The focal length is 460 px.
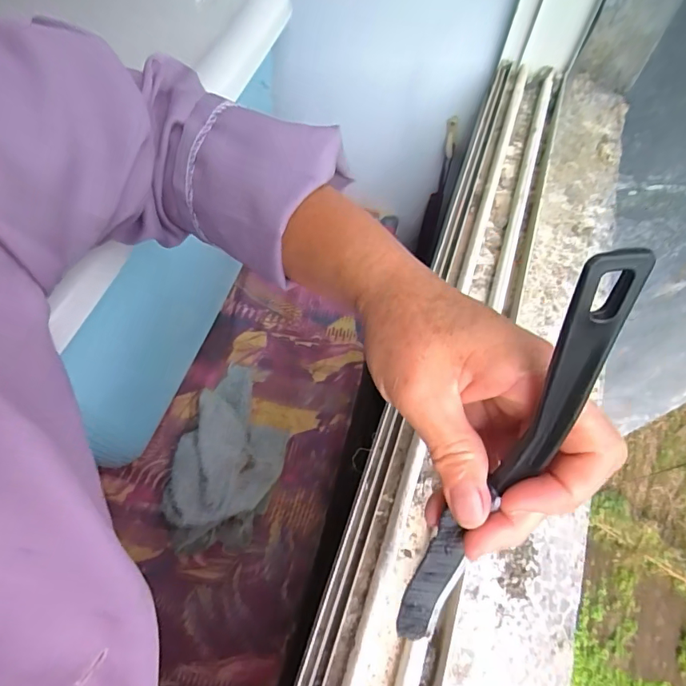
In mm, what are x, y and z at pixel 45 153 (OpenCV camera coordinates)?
(-136, -86, 210)

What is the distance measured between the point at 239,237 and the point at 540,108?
1.437 ft

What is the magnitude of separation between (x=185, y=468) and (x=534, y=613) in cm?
40.1

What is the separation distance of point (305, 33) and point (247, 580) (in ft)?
2.251

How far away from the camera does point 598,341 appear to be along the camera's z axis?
144mm

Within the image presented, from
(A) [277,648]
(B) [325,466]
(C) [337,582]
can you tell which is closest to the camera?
(C) [337,582]

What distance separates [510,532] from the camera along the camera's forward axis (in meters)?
0.187

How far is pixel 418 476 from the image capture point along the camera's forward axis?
31.1cm

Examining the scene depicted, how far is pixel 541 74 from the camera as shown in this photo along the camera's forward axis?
1.776 ft

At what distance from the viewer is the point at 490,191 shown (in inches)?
17.64

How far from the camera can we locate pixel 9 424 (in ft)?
0.555

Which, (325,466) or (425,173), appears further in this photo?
(425,173)

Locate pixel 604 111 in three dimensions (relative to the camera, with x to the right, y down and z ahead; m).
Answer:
(0.306, -0.270, 0.539)

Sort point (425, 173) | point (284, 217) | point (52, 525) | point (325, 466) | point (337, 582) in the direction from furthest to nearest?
point (425, 173), point (325, 466), point (337, 582), point (284, 217), point (52, 525)

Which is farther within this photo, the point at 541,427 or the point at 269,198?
the point at 269,198

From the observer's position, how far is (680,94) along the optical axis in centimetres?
66.9

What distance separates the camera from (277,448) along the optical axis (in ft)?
2.022

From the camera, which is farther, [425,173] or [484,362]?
[425,173]

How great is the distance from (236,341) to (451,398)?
541 mm

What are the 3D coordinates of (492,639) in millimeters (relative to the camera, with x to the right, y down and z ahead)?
(94, 186, 290)

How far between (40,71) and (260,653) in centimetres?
54.8

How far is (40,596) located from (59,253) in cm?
16.0

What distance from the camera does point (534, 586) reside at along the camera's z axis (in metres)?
0.308
